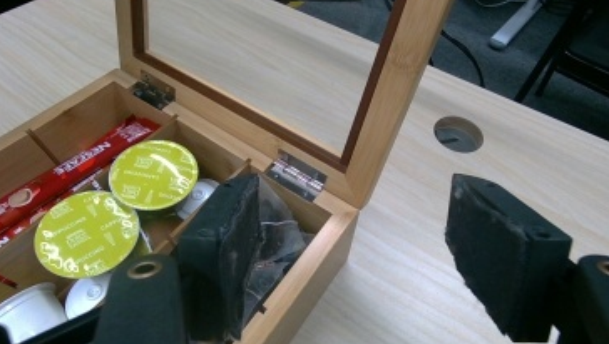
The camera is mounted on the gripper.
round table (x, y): round table not found
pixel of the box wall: (x=303, y=283)
